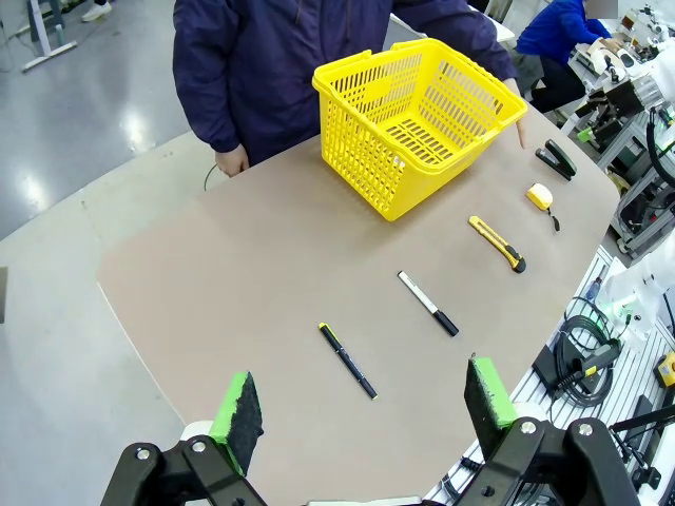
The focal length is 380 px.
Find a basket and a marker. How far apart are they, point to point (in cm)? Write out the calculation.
Basket: at (411, 111), depth ≈ 81.5 cm
Marker: at (439, 315), depth ≈ 58.8 cm
Offset in the image plane ≈ 42.4 cm
Depth offset = 81.5 - 58.8 = 22.7 cm
Total distance = √(offset in the image plane² + depth offset²) = √(42.4² + 22.7²) = 48.1 cm
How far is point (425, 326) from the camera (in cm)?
58.3
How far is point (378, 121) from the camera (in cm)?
76.4
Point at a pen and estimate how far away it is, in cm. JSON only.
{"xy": [327, 331], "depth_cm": 54.3}
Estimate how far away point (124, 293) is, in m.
0.519
